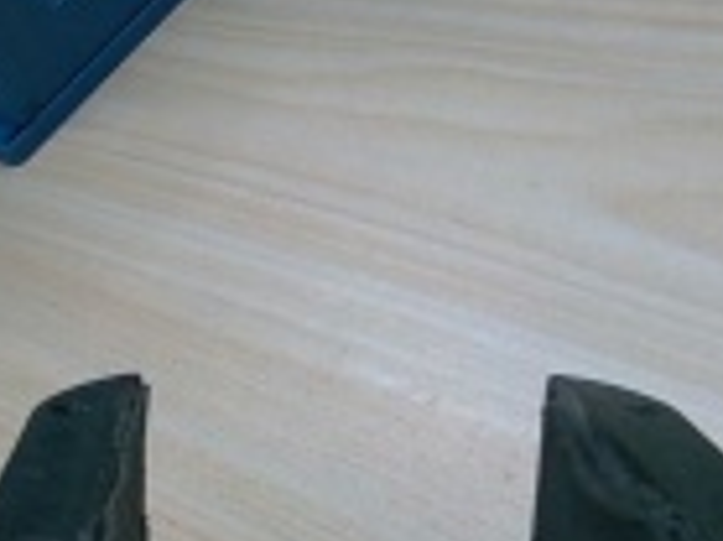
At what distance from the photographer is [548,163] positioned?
22.8 cm

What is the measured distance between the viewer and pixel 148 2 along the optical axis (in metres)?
0.304

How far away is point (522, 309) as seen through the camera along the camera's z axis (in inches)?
8.07

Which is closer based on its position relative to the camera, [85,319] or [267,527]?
[267,527]

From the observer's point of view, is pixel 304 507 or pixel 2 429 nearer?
pixel 304 507

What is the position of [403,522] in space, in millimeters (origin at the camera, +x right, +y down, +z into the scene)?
(6, 41, 181)

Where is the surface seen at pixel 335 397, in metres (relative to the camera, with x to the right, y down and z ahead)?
(-0.005, 0.023, 0.202)

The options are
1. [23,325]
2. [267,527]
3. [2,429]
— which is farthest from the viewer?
[23,325]

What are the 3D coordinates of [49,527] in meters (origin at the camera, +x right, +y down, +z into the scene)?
(-0.021, 0.017, 0.073)

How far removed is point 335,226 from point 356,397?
4.5cm

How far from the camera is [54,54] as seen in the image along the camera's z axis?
285 mm

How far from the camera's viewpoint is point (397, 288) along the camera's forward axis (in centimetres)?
21.6

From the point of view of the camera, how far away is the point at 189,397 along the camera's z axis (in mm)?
211

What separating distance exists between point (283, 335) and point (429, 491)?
48 mm

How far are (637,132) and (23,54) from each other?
147mm

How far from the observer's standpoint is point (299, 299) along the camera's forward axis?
0.221 m

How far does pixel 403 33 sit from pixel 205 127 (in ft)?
0.166

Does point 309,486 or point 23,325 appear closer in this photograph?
point 309,486

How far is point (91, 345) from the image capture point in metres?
0.229

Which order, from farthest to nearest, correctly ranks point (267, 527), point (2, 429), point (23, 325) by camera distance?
point (23, 325), point (2, 429), point (267, 527)

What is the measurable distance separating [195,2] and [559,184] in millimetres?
131

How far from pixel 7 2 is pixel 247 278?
0.325 ft

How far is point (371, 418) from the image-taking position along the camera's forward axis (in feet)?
0.646
